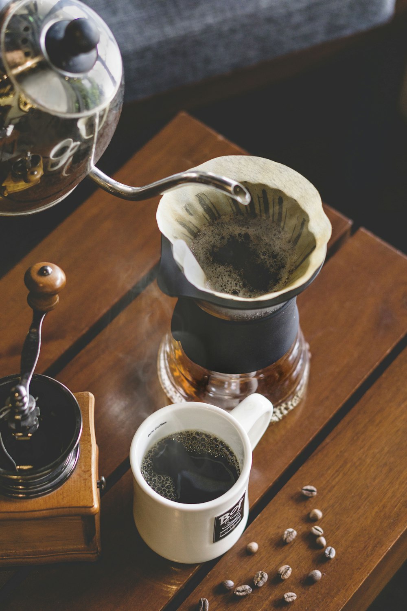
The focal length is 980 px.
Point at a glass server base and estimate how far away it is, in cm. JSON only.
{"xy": [235, 385], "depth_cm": 74.7}
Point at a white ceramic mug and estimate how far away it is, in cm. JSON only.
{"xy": [209, 515], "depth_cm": 63.3}
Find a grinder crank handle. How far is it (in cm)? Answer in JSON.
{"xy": [40, 304], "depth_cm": 61.9}
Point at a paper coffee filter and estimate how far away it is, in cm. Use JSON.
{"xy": [263, 204], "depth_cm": 72.1}
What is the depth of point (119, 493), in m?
0.717
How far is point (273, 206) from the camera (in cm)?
71.5
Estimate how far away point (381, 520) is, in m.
0.709
